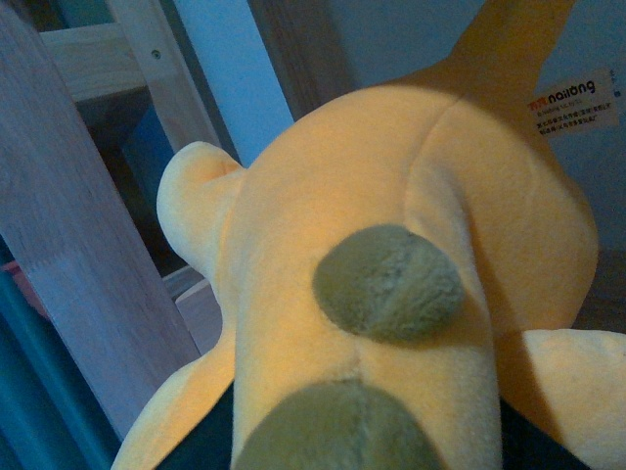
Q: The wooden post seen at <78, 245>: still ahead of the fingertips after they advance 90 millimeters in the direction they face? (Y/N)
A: Y
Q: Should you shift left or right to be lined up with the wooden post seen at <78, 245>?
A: Left
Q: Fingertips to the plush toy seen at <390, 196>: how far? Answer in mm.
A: 41 millimeters
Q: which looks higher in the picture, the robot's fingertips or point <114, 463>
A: The robot's fingertips
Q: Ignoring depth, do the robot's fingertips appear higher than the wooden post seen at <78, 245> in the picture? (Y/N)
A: N
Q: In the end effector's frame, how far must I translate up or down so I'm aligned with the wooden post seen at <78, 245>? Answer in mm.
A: Down by 56 millimeters
